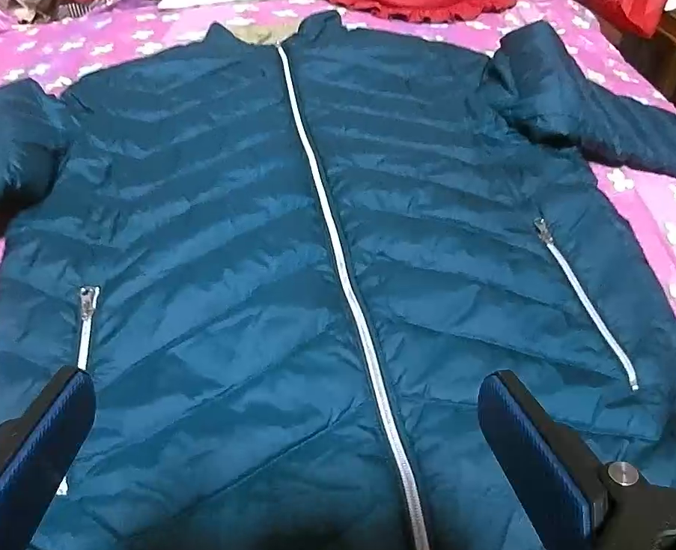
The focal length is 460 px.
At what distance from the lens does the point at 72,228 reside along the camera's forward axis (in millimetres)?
320

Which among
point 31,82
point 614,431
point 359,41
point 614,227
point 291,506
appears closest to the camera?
point 291,506

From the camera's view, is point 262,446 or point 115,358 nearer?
point 262,446

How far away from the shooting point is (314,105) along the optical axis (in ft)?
1.506

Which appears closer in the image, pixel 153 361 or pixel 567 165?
pixel 153 361

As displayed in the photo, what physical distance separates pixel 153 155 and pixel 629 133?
1.802 ft

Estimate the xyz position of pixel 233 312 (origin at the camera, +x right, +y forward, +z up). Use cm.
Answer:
(-6.3, 27.7, -2.3)

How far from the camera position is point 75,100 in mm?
439

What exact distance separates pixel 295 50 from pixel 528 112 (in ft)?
0.958

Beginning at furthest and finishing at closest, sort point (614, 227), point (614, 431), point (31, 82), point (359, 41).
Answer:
1. point (359, 41)
2. point (31, 82)
3. point (614, 227)
4. point (614, 431)

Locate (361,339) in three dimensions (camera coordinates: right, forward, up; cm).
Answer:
(1.4, 27.2, -3.8)

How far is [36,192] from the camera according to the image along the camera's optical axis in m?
0.329

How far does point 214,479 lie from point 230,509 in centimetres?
1.8

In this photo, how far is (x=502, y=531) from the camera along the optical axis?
7.96 inches

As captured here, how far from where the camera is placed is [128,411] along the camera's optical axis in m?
0.233

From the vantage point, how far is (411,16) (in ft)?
2.274

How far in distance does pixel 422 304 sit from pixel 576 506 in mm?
228

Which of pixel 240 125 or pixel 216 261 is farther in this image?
pixel 240 125

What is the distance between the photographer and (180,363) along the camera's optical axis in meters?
0.255

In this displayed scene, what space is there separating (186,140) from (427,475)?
0.353m

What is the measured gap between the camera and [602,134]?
17.26 inches

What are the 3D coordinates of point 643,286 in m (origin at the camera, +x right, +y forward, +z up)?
(0.256, 0.325, -0.013)

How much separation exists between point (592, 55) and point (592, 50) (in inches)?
0.83
